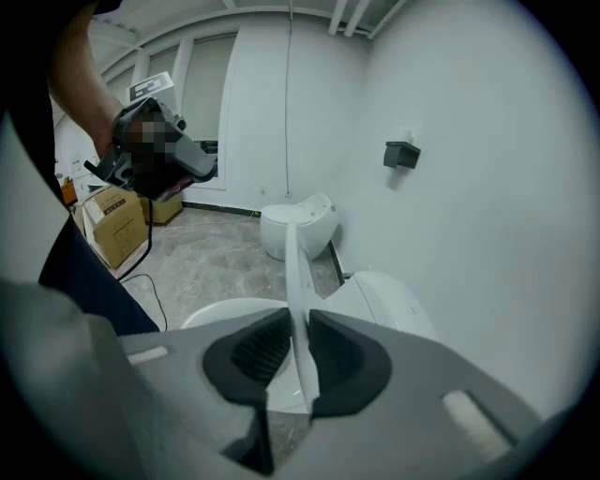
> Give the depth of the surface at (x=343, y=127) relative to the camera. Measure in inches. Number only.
54.2
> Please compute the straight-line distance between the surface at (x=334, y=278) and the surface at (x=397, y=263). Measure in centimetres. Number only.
70.9
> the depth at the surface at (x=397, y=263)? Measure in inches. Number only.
24.8
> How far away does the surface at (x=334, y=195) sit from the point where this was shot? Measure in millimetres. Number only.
1754
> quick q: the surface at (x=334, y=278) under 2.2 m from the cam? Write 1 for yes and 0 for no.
1
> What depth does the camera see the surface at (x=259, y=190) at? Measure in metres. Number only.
1.803
